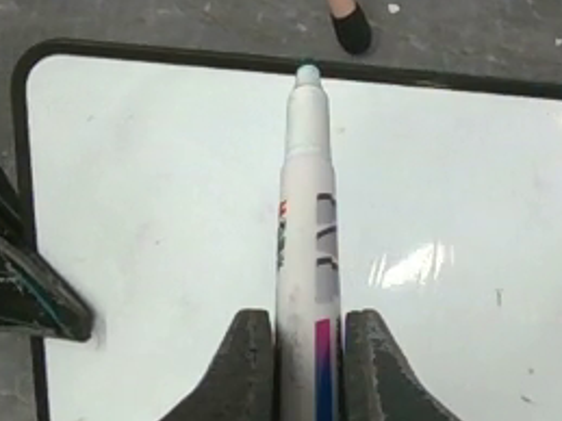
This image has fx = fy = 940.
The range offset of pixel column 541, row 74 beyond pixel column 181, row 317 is 14.5 cm.
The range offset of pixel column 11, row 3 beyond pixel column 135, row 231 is 21.0 cm.
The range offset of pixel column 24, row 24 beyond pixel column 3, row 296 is 19.5 cm.
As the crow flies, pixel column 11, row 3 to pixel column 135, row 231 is 27.1 cm.
